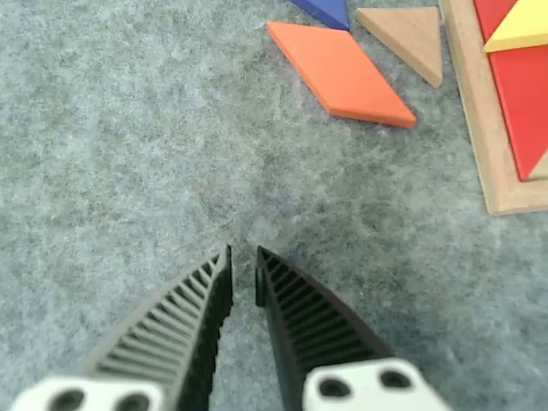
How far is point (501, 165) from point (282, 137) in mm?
82

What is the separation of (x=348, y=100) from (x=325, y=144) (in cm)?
1.9

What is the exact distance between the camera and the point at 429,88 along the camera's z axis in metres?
0.158

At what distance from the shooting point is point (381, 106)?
15.0cm

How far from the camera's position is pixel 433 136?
0.153 metres

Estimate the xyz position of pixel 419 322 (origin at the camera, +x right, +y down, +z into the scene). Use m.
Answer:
(0.051, 0.041, 0.137)

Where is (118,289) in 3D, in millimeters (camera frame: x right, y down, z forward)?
(-58, 31, 146)

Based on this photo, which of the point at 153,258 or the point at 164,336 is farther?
the point at 153,258

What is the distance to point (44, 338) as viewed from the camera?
144mm

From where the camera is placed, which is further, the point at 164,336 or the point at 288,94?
the point at 288,94

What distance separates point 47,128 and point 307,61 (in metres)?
0.112

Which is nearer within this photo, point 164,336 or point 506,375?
point 164,336

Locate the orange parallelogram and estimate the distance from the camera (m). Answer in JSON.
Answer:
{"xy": [342, 72], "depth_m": 0.154}

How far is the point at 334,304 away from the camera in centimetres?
9.8

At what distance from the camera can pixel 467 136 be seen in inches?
6.02

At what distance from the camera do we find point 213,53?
6.58 inches

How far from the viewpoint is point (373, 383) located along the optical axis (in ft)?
0.236

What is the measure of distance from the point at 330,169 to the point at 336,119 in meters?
0.021
